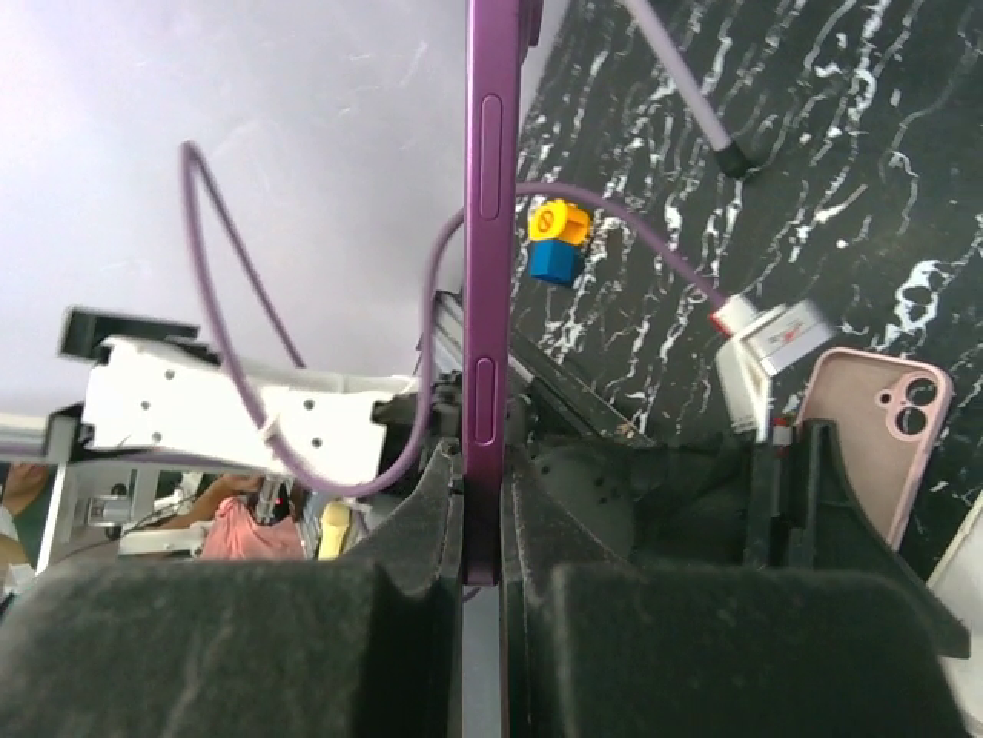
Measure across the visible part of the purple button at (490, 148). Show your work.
Actual size ~ 1.8 cm
Edge pixels: (489, 219), (492, 96)
Size in the image = sqrt((492 - 489)**2 + (219 - 96)**2) = 123 px
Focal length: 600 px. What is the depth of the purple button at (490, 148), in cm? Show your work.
Distance = focal length * actual size / size in the image = 600 * 1.8 / 123 = 8.8 cm
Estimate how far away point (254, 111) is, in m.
0.68
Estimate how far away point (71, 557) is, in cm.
85.1
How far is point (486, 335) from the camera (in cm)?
10.4
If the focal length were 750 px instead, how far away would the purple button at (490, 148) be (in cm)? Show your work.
Distance = focal length * actual size / size in the image = 750 * 1.8 / 123 = 11.0 cm
